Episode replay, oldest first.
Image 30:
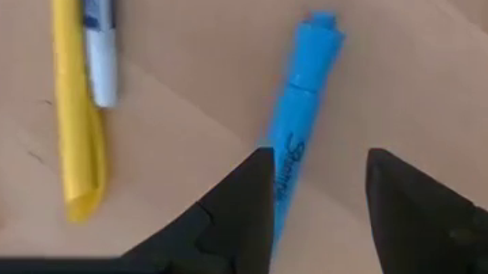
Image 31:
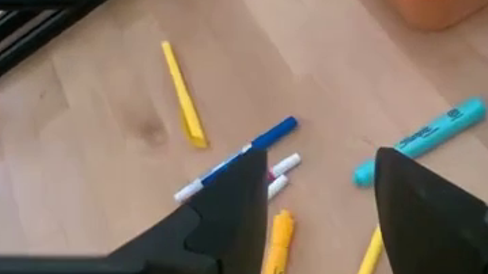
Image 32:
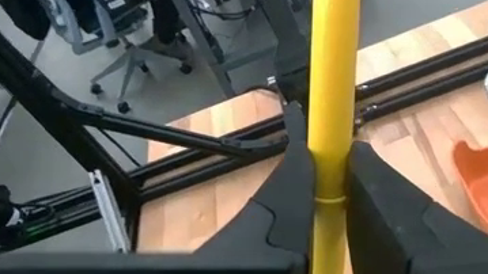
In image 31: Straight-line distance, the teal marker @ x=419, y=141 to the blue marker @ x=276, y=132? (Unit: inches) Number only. 5.0
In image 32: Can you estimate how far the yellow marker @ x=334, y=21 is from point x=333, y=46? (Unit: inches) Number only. 0.2
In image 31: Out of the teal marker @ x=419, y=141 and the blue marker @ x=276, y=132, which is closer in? teal marker
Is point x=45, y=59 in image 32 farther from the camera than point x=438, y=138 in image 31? Yes
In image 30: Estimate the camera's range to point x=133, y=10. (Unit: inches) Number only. 6.6
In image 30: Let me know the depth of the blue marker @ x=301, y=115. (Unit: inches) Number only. 6.3
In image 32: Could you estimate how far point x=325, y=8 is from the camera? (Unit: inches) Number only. 3.4
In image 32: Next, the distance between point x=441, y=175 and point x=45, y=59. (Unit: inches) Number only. 132.8
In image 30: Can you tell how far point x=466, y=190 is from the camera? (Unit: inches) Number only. 7.1
